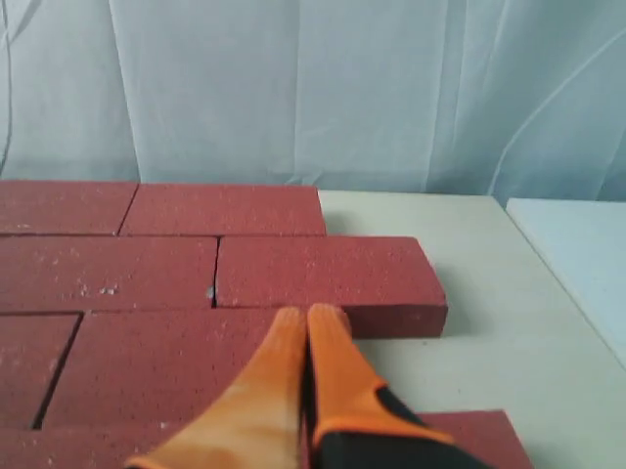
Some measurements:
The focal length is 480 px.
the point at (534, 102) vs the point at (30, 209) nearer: the point at (30, 209)
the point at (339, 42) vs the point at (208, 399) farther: the point at (339, 42)
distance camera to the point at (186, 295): 47.1 cm
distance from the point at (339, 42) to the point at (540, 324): 44.6 cm
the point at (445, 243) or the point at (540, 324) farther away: the point at (445, 243)
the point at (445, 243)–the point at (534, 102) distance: 28.0 cm
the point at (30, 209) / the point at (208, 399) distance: 34.9 cm
